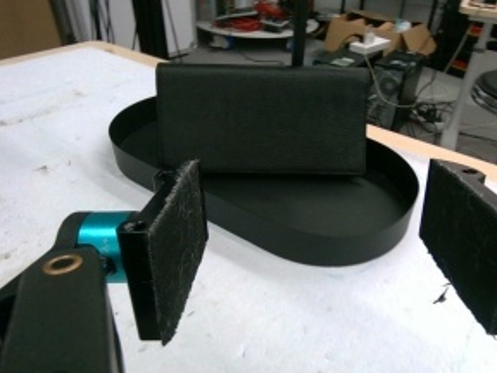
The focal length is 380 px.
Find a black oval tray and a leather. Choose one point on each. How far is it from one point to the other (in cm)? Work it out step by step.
Black oval tray: pixel (323, 220), depth ≈ 30.3 cm
Leather: pixel (270, 120), depth ≈ 32.9 cm
Gap in the image plane ≈ 9.7 cm
Depth gap = 32.9 - 30.3 = 2.6 cm
Distance = sqrt(gap in the image plane^2 + depth gap^2) = sqrt(9.7^2 + 2.6^2) = 10.0 cm
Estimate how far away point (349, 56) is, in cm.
161.6
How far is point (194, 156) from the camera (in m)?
0.334
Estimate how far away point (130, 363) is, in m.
0.201
